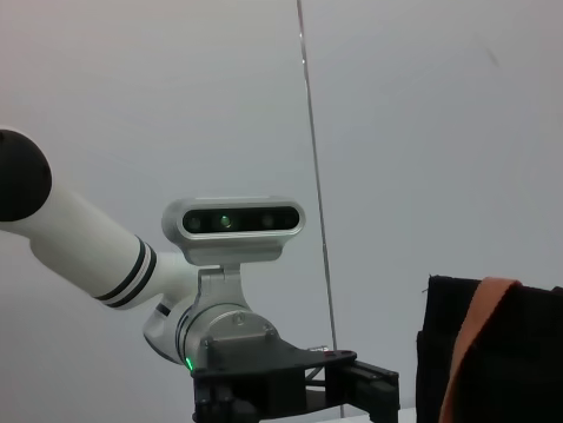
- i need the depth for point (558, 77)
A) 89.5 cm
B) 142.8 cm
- A) 89.5 cm
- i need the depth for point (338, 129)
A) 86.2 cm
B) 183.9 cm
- A) 86.2 cm
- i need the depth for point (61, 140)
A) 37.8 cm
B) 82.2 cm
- B) 82.2 cm
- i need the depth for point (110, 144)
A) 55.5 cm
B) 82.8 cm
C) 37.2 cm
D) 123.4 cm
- B) 82.8 cm
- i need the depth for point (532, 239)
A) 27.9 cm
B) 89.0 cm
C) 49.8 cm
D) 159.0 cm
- B) 89.0 cm
